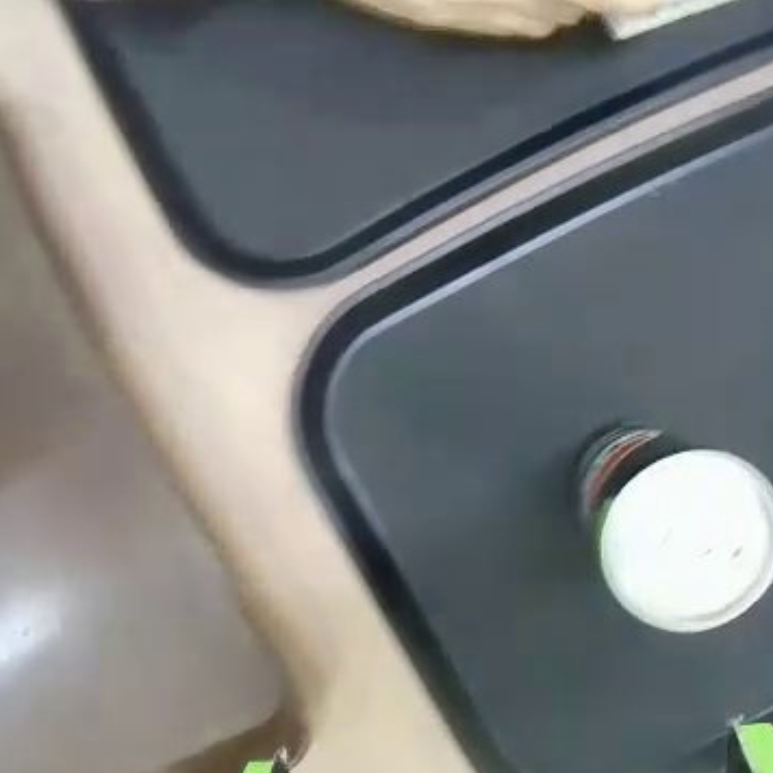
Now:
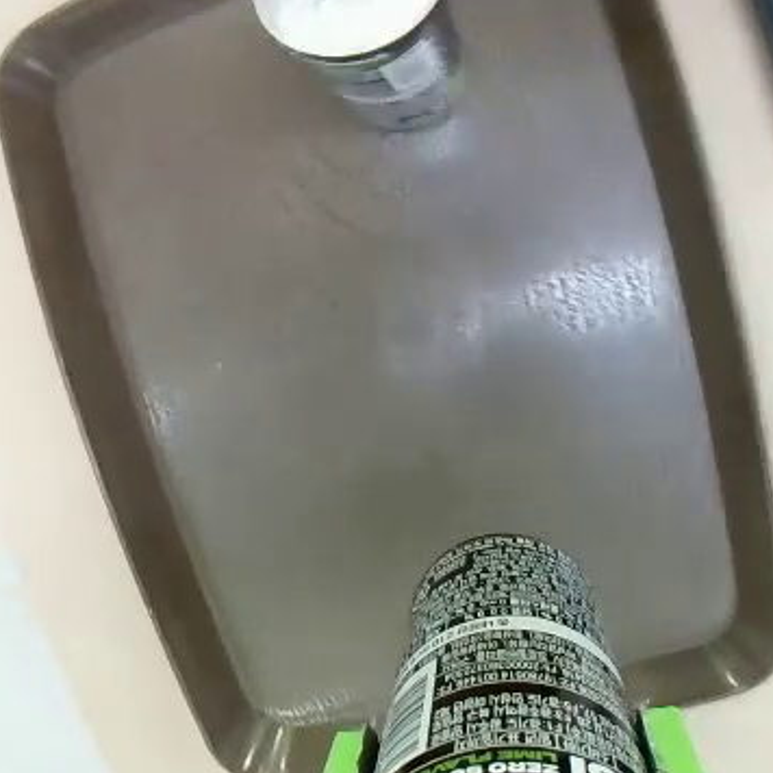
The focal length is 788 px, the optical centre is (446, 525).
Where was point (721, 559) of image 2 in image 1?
[243, 639]
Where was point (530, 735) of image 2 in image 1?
out of view
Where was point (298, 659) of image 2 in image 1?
out of view
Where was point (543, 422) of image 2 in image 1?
[59, 548]
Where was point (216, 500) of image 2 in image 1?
out of view
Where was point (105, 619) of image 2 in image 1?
out of view
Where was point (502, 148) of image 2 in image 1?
out of view
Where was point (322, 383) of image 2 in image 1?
out of view
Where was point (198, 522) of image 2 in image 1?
out of view
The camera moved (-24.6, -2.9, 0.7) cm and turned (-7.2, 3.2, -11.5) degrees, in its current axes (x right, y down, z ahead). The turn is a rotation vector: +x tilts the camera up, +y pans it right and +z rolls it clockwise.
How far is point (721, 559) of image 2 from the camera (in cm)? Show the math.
Same point in image 1: (243, 639)
Lens distortion: too large to triangulate
Estimated depth: about 34.7 cm
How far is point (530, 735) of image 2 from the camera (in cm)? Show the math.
Same point in image 1: out of view, so can't triangulate
Estimated depth: about 11.8 cm
